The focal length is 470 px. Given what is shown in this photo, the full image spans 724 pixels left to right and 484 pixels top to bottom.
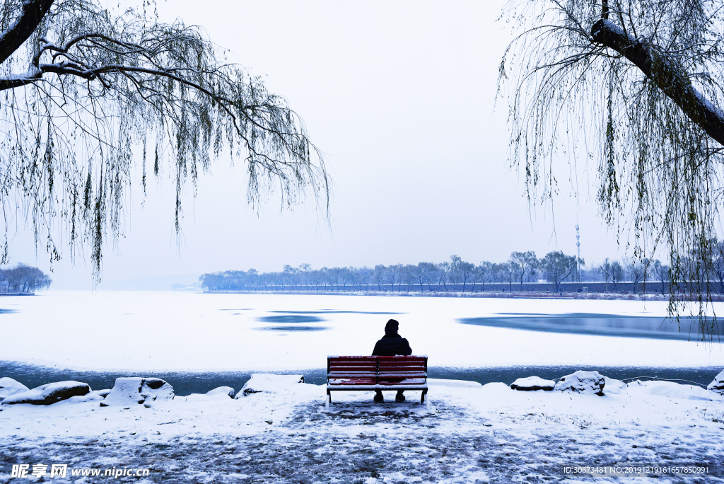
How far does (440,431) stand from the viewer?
560 cm

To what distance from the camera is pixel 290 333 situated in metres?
23.8

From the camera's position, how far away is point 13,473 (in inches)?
165

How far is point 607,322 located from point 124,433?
2991 cm

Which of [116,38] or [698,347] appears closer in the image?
[116,38]

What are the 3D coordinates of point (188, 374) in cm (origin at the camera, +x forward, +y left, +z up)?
(1266, 464, -354)

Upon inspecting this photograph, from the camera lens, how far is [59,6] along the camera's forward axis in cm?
465

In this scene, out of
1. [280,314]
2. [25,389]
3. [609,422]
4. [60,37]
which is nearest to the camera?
[60,37]

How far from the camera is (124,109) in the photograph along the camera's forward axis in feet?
17.3

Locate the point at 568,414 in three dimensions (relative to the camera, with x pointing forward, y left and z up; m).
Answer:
(6.48, -2.83, -2.36)

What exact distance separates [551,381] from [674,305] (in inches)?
167

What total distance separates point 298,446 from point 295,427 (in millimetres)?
802

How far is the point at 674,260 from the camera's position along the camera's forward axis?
4.36 meters

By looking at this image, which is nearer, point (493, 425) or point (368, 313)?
point (493, 425)

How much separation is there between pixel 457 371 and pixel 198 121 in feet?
33.3

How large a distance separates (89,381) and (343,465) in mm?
9941

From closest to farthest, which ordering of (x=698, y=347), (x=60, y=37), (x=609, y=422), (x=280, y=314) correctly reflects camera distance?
(x=60, y=37) < (x=609, y=422) < (x=698, y=347) < (x=280, y=314)

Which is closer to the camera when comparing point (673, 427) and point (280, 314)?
point (673, 427)

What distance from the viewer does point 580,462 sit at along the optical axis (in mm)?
4477

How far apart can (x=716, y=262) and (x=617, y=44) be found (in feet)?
8.72

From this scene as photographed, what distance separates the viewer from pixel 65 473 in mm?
4199

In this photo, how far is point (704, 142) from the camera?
180 inches

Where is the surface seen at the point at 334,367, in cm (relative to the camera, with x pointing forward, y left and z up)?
(705, 42, -187)
